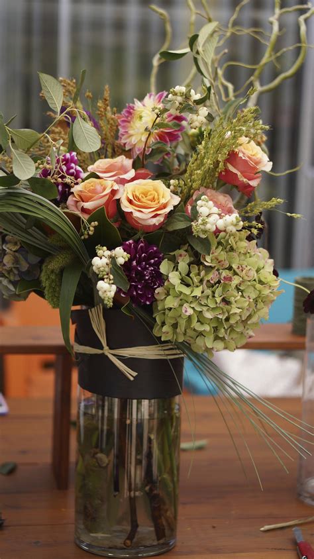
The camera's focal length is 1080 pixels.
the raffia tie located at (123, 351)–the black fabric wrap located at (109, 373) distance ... 33 mm.
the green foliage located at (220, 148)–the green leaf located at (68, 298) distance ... 221 mm.
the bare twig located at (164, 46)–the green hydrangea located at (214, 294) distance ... 375 mm.
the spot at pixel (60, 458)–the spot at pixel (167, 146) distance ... 447 mm.
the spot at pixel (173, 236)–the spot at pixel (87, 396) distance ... 209 mm.
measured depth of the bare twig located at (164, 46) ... 1321 mm.
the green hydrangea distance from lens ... 1103 mm.
